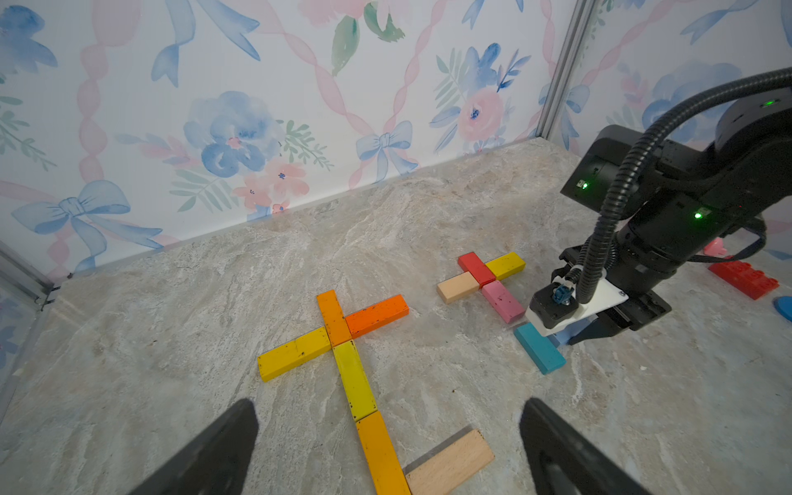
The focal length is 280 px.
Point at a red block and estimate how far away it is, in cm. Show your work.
Position in the image: (475, 267)
Edges: (463, 255), (489, 283)
Span in the image = √((489 - 463)² + (283 - 255)²) = 38 px
True span ≈ 6.0 cm
Distance = focal length × true span / span in the image = 280 × 6.0 / 38 = 44.2 cm
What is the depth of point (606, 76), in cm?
65.2
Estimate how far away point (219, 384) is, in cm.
34.9
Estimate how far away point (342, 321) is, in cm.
38.9
